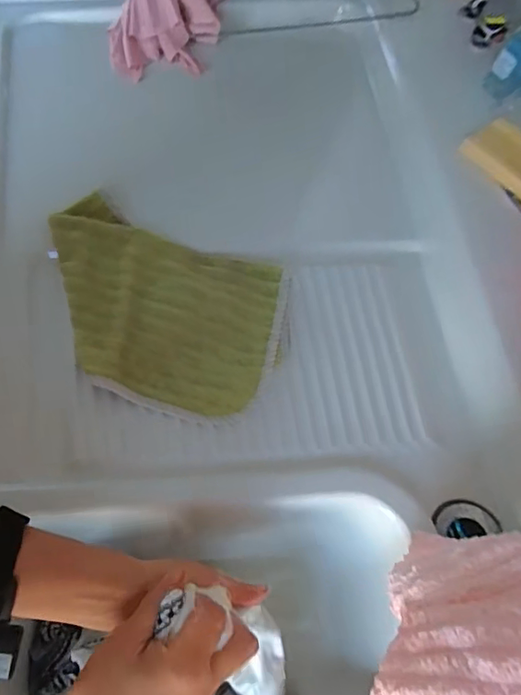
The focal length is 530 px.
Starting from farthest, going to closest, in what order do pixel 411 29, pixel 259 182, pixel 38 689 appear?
1. pixel 259 182
2. pixel 411 29
3. pixel 38 689

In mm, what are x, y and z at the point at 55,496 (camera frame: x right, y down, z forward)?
(-171, 124, 389)

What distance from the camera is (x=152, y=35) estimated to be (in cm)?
66.1

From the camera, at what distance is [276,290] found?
0.534m

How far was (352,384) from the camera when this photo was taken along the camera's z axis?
0.599 metres

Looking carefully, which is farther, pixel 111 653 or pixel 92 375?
pixel 92 375

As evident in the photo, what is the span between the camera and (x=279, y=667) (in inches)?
15.64

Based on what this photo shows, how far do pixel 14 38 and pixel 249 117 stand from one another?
0.313m

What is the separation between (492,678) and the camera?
10.16 inches

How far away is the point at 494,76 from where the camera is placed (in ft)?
2.207

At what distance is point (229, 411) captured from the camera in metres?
0.464

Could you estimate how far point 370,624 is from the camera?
1.682 feet

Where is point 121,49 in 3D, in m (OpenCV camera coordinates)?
(-0.177, -0.337, 0.652)

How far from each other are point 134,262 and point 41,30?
0.363 meters

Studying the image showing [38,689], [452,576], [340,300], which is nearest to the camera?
[452,576]

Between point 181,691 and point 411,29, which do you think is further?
point 411,29

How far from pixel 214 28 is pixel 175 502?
0.565 metres

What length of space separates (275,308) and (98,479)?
0.764 feet

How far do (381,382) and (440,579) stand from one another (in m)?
0.271

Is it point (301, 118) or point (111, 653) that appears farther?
point (301, 118)

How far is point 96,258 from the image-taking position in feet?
1.648

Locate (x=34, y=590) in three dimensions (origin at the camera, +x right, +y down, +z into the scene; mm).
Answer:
(-147, 157, 294)

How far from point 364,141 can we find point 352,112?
0.148ft
